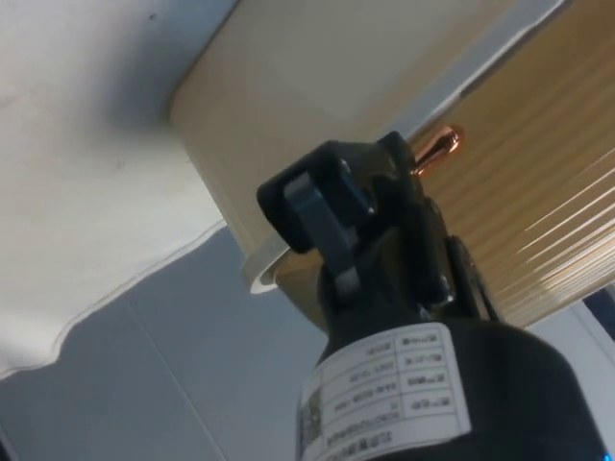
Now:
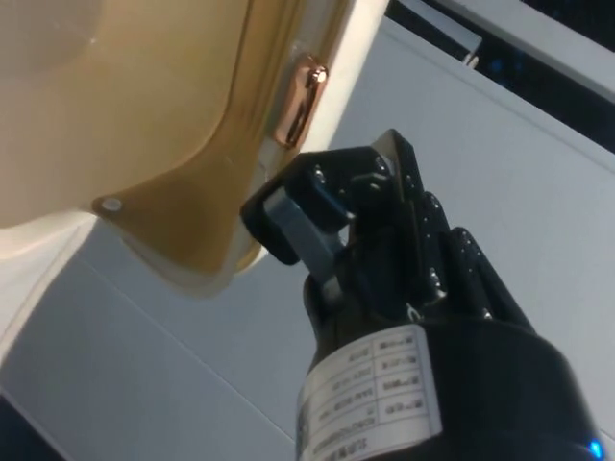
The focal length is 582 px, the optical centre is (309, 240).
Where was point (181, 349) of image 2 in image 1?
[147, 340]
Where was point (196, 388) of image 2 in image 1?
[149, 382]
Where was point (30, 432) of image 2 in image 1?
out of view
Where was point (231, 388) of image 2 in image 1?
[183, 393]
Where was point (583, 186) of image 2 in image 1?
[551, 319]
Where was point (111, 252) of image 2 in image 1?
hidden
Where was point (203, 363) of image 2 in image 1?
[164, 360]
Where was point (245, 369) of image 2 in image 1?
[204, 379]
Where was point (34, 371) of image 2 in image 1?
out of view
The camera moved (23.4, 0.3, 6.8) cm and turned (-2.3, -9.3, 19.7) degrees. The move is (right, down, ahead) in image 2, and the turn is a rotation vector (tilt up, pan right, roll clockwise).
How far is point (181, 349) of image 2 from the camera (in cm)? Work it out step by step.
Match in image 1: (147, 340)
Lens distortion: small
Without the rotation = (147, 340) rotated by (2.3, 9.3, -19.7) degrees = (282, 345)
Shift in x = 282 - 181 = 101 px
Pixels from centre = 282 - 309 = -27 px
Depth = (focal length * move right - pixels from centre * move ahead) / shift = (582 * 23.4 - (-27) * 6.8) / 101 = (13618.8 - (-183.6)) / 101 = 13802.4 / 101 = 136.7 cm
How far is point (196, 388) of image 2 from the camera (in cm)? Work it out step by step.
Match in image 1: (149, 382)
Lens distortion: small
Without the rotation = (149, 382) rotated by (2.3, 9.3, -19.7) degrees = (297, 383)
Shift in x = 297 - 196 = 101 px
Pixels from centre = 297 - 309 = -12 px
Depth = (focal length * move right - pixels from centre * move ahead) / shift = (582 * 23.4 - (-12) * 6.8) / 101 = (13618.8 - (-81.6)) / 101 = 13700.4 / 101 = 135.6 cm
